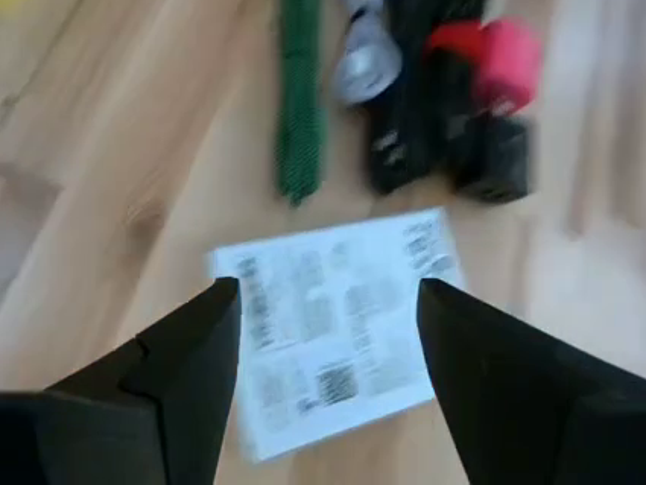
### Say whether the arm needs to shift left or right to align with the white packet @ <338, 326>.
right

### From the tips of the fingers, how far forward along the approach axis is the green stick @ <300, 67>?
0.149 meters

### sideways + vertical offset from gripper axis to the green stick @ <300, 67>
left by 0.005 meters, up by 0.042 meters

### How much approach distance remains between the fingertips and the white packet @ <338, 326>?
0.085 meters

### In camera terms, does the TCP go up or down to point at the white packet @ <338, 326>?
down

